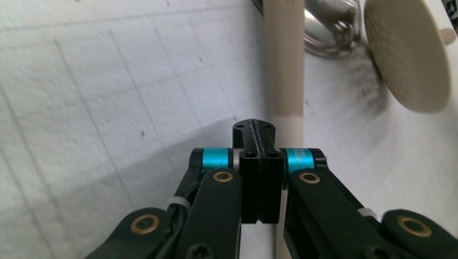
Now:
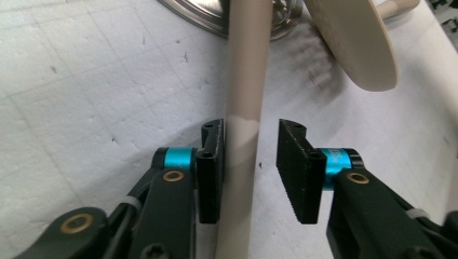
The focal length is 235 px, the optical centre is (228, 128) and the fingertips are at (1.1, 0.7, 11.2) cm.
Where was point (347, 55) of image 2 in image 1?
[404, 80]
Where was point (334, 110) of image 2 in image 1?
[379, 124]
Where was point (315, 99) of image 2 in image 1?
[366, 113]
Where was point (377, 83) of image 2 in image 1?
[426, 106]
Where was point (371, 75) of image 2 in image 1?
[424, 97]
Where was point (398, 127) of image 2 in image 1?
[427, 148]
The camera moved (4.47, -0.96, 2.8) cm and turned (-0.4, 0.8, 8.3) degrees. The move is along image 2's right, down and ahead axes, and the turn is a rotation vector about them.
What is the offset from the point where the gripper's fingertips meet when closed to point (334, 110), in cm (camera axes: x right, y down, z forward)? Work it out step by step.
Same point in image 1: (379, 124)
Lens distortion: small
Corrected for the turn = (379, 124) rotated by (0.4, -0.8, -8.3) degrees = (372, 101)
Disparity in x = 372 - 334 = 38 px
Pixels from centre = 372 - 228 = 144 px
Depth = (focal length · move right - pixels from centre · move ahead) / disparity = (235 · 4.47 - 144 · 2.8) / 38 = (1050.45 - 403.2) / 38 = 647.25 / 38 = 17.0 cm
Right of the camera = (x - centre x) · depth / focal length = (334 - 228) · 17.0 / 235 = 7.7 cm
Down from the camera = (y - centre y) · depth / focal length = (110 - 128) · 17.0 / 235 = -1.3 cm
From the fingertips = (right, down, depth) - fingertips = (7.7, -1.3, 17.0) - (1.1, 0.7, 11.2) = (6.6, -2.0, 5.8) cm
Between the fingers? no
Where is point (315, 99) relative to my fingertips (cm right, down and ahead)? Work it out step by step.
Same point in image 1: (366, 113)
Lens distortion: small
Corrected for the turn = (366, 113) rotated by (0.4, -0.8, -8.3) degrees = (358, 92)
Disparity in x = 358 - 315 = 43 px
Pixels from centre = 358 - 228 = 130 px
Depth = (focal length · move right - pixels from centre · move ahead) / disparity = (235 · 4.47 - 130 · 2.8) / 43 = (1050.45 - 364) / 43 = 686.45 / 43 = 16.0 cm
Right of the camera = (x - centre x) · depth / focal length = (315 - 228) · 16.0 / 235 = 5.9 cm
Down from the camera = (y - centre y) · depth / focal length = (99 - 128) · 16.0 / 235 = -2.0 cm
From the fingertips = (right, down, depth) - fingertips = (5.9, -2.0, 16.0) - (1.1, 0.7, 11.2) = (4.8, -2.7, 4.8) cm
Between the fingers? no
